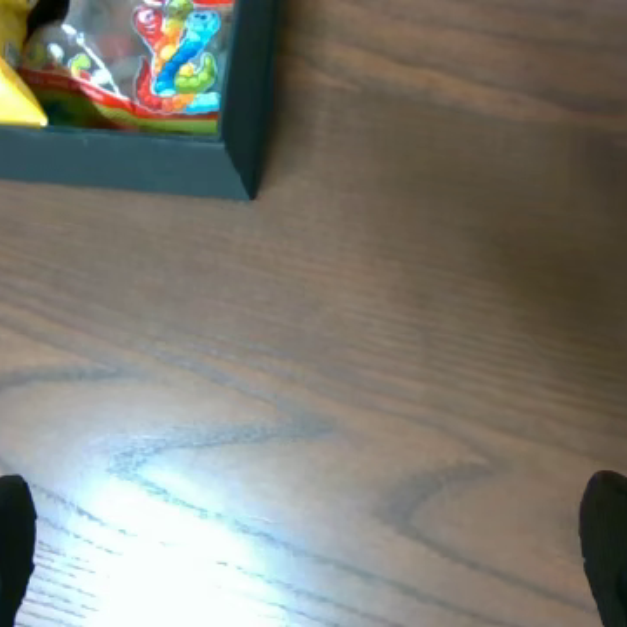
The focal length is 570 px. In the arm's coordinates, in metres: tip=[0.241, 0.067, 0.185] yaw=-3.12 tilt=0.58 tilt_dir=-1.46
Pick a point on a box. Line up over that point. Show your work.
Box: at (175, 164)
Spot straight below the gripper: (323, 438)
Offset right in the picture ≈ -0.066 m
Offset up in the picture ≈ 0.123 m
Picture right, in the arm's axes = (cos(yaw), sin(yaw)) = (cos(-3.12), sin(-3.12)) = (-1.000, -0.022)
Picture up, in the arm's axes = (-sin(yaw), cos(yaw)) = (0.022, -1.000)
Move = offset right · picture right + offset up · picture up = -0.066 · (-1.000, -0.022) + 0.123 · (0.022, -1.000) = (0.069, -0.122) m
New position = tip + move = (0.241, 0.067) + (0.069, -0.122) = (0.310, -0.055) m
Distance to move = √(0.069² + (-0.122)²) = 0.140 m
Lined up already (within 0.02 m)? 0.140 ≥ 0.02, so no
